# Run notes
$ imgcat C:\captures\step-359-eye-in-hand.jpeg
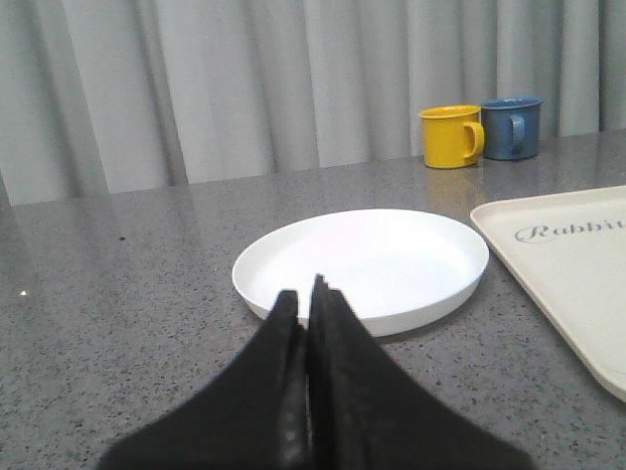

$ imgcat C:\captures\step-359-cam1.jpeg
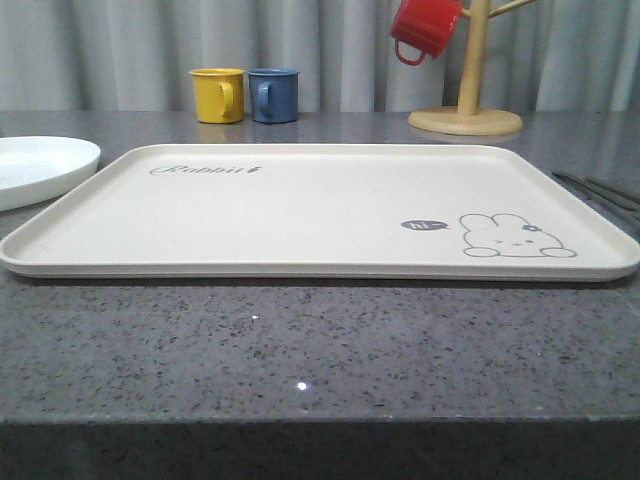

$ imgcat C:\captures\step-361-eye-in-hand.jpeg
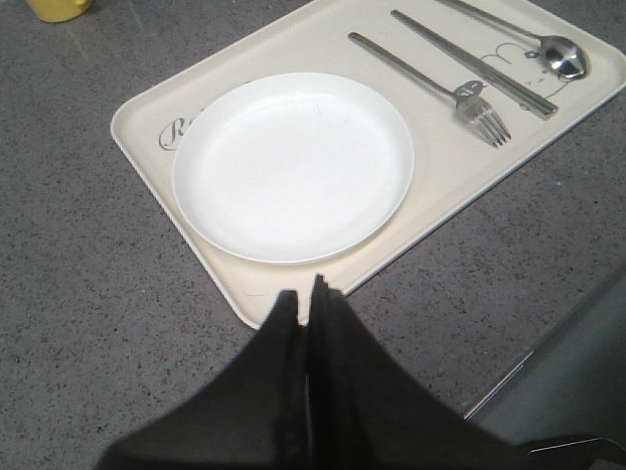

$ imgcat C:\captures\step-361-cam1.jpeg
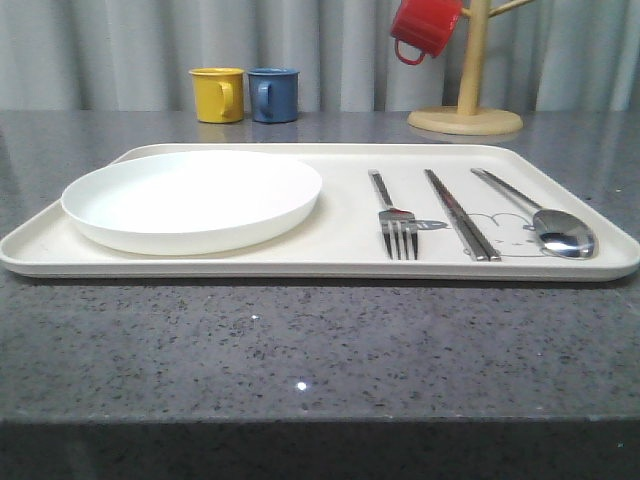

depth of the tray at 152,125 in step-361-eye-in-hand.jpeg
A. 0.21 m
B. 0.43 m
B.
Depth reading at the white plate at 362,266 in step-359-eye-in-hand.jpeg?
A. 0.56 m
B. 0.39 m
B.
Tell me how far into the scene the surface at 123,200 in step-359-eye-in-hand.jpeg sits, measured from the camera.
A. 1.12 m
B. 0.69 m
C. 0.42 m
B.
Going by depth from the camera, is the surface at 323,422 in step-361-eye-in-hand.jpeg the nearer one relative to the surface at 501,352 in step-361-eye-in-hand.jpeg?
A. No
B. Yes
B.
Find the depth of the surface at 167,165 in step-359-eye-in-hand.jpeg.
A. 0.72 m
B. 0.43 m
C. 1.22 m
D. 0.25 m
A.
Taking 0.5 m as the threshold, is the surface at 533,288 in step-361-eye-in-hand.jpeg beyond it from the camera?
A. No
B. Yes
A.
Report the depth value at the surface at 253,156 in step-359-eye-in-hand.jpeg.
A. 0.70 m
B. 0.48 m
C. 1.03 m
A.
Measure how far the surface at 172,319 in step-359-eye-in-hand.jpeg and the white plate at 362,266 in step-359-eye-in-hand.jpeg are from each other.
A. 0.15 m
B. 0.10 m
A.
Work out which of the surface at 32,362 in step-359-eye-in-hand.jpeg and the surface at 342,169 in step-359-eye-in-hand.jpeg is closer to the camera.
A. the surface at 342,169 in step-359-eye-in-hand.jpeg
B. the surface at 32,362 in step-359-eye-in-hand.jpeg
B.
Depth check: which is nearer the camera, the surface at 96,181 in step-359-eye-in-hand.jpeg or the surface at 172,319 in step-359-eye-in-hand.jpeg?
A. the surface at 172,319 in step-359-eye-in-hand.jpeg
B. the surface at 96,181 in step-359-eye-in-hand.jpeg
A.
